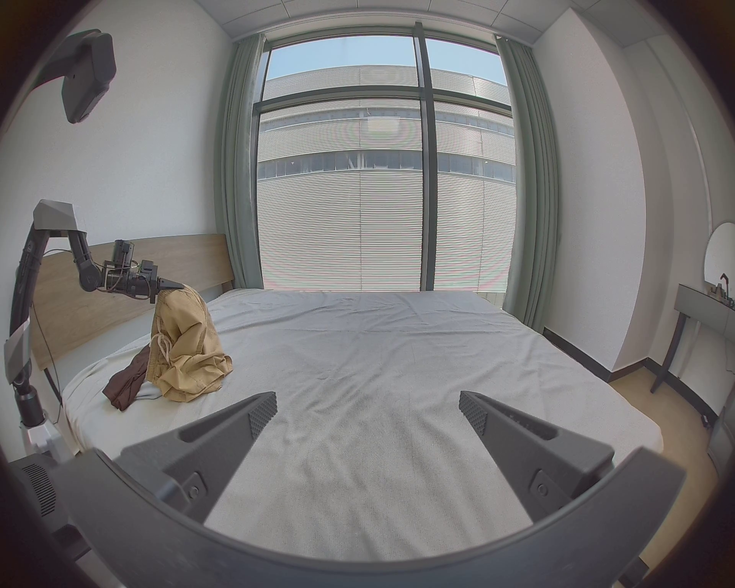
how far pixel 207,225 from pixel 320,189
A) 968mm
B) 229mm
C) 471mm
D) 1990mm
A)
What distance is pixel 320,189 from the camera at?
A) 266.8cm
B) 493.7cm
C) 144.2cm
C)
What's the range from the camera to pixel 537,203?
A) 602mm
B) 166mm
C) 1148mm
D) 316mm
C)
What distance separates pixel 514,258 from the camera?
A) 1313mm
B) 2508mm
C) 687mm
A)
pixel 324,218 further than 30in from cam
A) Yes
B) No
A)
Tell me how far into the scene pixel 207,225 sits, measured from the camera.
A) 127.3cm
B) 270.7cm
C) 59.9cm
A)
